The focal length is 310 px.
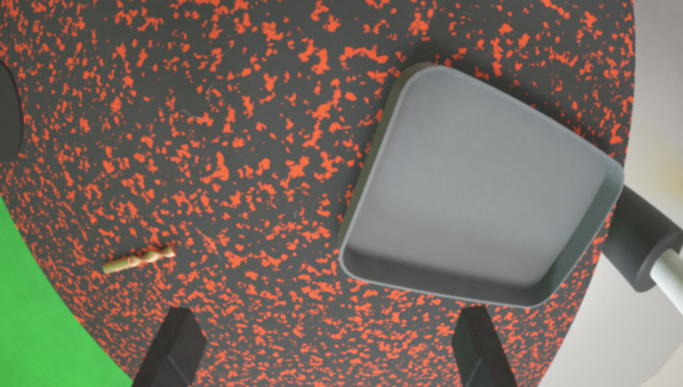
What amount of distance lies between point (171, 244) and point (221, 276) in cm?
4.5

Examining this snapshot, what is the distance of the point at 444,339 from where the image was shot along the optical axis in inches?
10.33

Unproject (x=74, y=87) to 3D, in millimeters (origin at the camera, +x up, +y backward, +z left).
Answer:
(72, -151, 183)

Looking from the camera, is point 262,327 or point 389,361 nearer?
point 262,327

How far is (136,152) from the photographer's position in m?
0.175

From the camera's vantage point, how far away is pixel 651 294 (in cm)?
143.0

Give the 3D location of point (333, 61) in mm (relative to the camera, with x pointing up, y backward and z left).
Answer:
(69, -155, 4)

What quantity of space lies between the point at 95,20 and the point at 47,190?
0.155 m

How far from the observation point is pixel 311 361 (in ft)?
0.900

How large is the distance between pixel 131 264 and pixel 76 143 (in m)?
0.104

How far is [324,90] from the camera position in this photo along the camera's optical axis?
0.162 metres

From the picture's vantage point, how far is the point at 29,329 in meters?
0.368

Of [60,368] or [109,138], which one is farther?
[60,368]

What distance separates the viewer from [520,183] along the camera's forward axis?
0.607 ft

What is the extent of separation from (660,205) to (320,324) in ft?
6.335

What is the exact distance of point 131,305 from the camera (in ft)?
0.803

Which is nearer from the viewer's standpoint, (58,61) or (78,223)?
(58,61)
